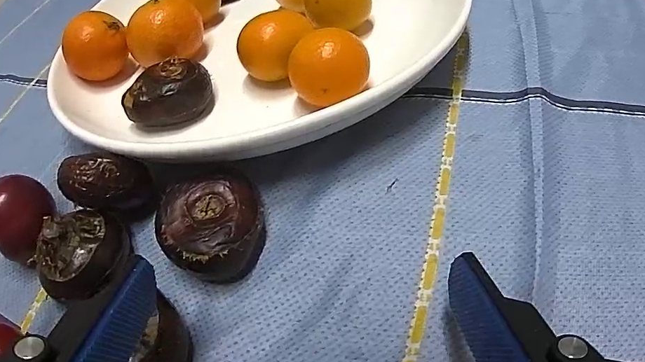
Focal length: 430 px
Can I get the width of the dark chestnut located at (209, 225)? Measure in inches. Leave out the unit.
1.6
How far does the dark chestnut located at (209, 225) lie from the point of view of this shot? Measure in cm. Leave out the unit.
15.0
